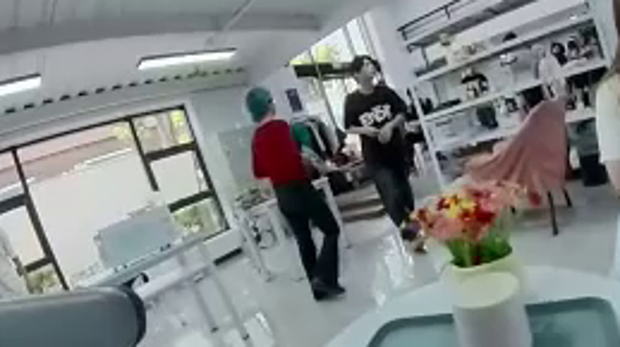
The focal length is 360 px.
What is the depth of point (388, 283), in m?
2.532
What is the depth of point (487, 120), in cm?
374.2
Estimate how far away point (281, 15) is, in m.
4.099
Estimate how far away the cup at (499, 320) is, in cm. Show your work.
Real span ≈ 7.9 cm
Opposite edges: (454, 331), (524, 314)
Span in pixels = √((524 - 454)² + (331 - 314)²) = 72 px
Depth = focal length · real span / span in pixels = 360 · 7.9 / 72 = 39.5 cm
